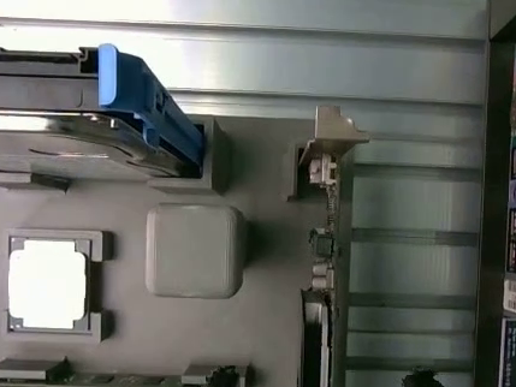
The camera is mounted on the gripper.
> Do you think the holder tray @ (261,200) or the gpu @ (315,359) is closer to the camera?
the gpu
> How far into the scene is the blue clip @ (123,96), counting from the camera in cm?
roughly 12.7 centimeters
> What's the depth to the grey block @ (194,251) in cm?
roughly 14.4 centimeters
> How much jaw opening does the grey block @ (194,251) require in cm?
roughly 3.0 centimeters
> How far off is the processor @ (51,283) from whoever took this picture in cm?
roughly 26.6 centimeters
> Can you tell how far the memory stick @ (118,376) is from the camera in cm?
roughly 27.7 centimeters
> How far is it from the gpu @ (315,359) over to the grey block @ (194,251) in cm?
roughly 9.2 centimeters
